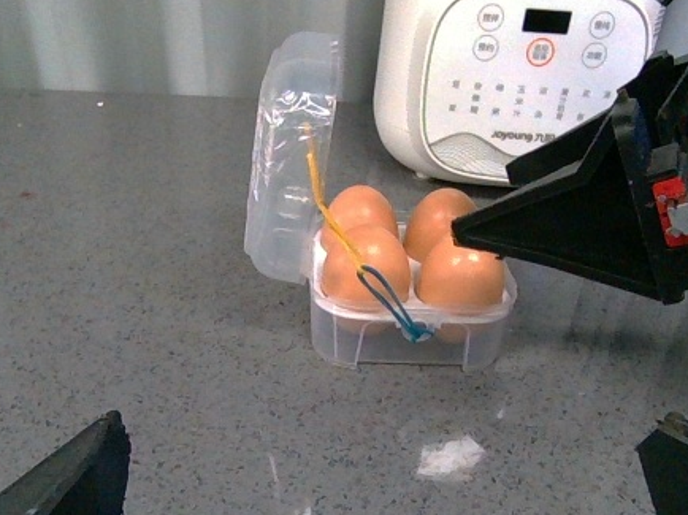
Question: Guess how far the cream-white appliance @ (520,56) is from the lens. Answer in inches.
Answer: 17.4

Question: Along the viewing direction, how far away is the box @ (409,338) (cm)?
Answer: 29.8

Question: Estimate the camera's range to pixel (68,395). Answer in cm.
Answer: 27.6

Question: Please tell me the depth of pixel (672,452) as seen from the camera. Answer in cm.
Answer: 9.3

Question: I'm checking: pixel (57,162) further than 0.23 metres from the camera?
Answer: yes

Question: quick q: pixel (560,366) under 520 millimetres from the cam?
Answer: yes

